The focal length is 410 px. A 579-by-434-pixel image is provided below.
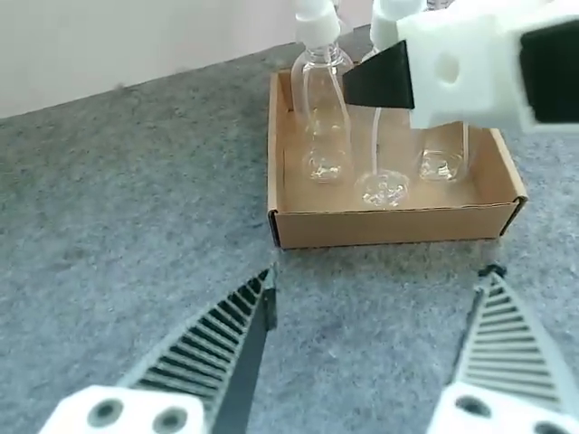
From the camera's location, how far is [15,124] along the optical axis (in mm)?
395

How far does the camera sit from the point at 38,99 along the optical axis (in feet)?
1.326

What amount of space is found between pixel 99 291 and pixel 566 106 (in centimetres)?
27.2

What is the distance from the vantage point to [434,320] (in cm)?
24.0

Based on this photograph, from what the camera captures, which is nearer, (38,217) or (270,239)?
(270,239)

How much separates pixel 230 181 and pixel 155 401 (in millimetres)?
256

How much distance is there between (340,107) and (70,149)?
248mm

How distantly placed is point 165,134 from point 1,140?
0.159 m

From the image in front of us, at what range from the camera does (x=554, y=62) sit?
11.2cm

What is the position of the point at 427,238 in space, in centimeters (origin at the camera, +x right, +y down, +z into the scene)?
(9.0, 1.4, 26.7)

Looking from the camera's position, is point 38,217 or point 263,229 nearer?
point 263,229

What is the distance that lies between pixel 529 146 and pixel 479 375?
288 millimetres

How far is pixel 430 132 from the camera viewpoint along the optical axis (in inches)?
13.04

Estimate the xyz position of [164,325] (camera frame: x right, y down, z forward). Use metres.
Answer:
(-0.078, 0.068, 0.254)

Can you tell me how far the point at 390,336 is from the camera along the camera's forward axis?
23.7 cm

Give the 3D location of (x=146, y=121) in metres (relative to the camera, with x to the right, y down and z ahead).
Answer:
(-0.133, -0.089, 0.380)

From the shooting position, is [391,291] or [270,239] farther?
[270,239]

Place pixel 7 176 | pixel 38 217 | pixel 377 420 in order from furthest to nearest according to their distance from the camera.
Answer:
pixel 7 176, pixel 38 217, pixel 377 420

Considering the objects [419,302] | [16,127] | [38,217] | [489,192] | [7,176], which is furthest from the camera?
[16,127]

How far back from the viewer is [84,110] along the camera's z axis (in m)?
0.399

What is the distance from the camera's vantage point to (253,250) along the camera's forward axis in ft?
0.924

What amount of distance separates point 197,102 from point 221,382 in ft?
1.124

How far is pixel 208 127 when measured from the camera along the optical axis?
0.366 meters
